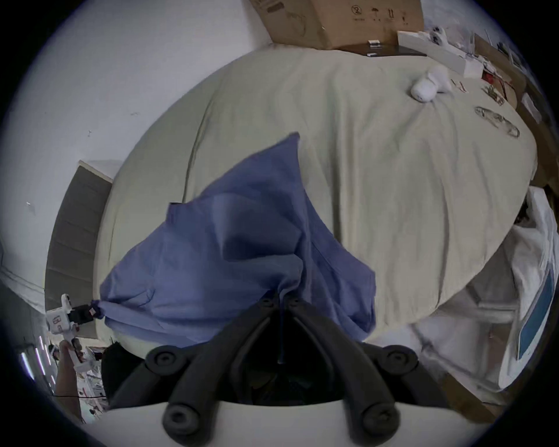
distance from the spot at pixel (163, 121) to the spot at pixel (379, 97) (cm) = 88.9
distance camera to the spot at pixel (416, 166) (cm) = 12.5
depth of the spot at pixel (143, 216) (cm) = 29.2
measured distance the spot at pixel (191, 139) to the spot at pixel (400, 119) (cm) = 39.4
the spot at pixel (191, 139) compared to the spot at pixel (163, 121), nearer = spot at pixel (191, 139)
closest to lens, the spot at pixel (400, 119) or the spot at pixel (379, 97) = spot at pixel (400, 119)
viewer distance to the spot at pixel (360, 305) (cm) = 11.6
